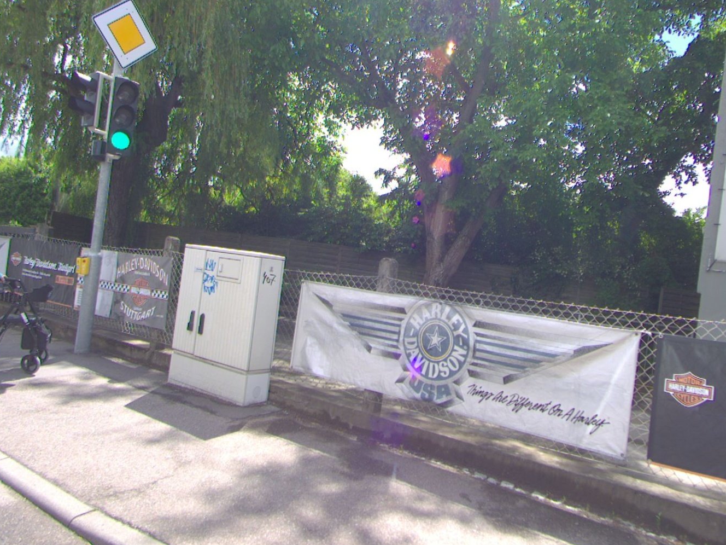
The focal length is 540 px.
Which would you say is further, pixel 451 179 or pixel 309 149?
pixel 309 149

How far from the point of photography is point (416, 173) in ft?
55.0

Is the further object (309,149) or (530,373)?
(309,149)

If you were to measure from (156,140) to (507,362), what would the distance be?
1645 centimetres

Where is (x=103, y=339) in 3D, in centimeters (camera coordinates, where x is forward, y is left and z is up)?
(696, 320, -80)

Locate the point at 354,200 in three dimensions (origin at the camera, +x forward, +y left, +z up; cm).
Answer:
(1988, 28, 253)

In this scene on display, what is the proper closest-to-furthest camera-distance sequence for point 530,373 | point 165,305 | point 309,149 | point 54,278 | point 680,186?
point 530,373, point 165,305, point 54,278, point 680,186, point 309,149

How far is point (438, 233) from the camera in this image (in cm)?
1451

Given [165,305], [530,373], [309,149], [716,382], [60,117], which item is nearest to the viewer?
[716,382]

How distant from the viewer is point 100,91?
21.2 ft

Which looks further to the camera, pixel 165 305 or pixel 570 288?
pixel 570 288

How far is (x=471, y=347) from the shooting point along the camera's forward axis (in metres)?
4.02

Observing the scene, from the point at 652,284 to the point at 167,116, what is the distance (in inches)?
614

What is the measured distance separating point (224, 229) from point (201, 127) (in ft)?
15.9

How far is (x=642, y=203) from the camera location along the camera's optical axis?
14365 mm

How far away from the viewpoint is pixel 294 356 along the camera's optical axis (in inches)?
316

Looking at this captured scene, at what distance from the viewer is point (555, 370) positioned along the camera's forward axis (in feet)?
12.1

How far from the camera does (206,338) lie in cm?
530

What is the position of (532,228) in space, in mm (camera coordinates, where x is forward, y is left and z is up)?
(16592, -5346, 1313)

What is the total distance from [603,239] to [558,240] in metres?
1.27

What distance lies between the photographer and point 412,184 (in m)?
17.3

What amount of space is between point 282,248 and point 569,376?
14623 mm

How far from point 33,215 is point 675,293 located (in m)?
31.0
